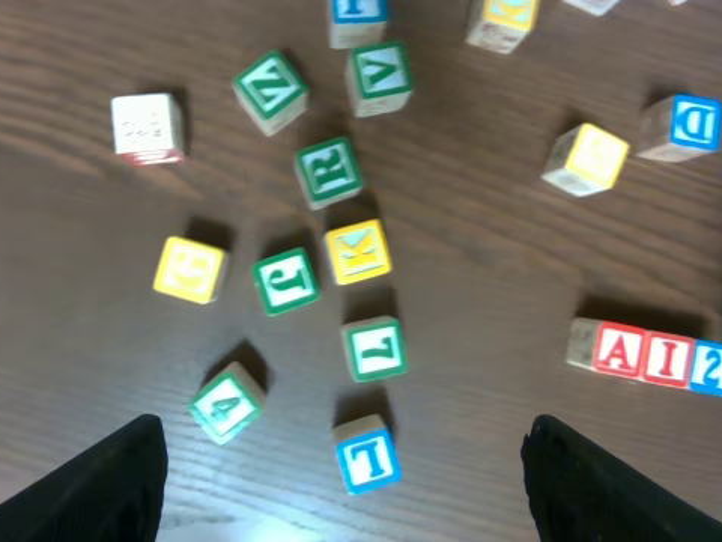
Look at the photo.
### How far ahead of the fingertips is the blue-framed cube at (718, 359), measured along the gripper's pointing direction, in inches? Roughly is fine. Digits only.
6

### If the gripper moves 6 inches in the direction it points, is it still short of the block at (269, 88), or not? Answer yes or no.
yes

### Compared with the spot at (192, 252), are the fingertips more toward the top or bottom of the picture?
bottom

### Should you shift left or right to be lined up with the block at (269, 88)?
left

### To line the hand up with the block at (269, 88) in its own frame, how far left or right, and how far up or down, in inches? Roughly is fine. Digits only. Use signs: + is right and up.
-2, 2

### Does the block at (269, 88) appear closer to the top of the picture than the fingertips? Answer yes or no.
yes

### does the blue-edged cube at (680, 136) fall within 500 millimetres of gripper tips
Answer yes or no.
yes

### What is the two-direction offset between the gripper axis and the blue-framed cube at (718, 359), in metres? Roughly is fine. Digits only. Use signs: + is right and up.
0.22, -0.10

